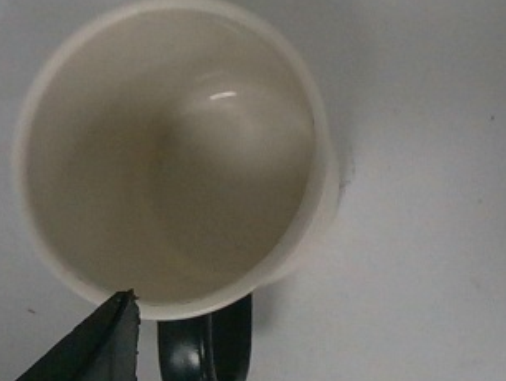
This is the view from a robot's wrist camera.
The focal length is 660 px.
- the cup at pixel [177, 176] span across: 0.091 m
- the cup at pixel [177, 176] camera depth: 0.276 m
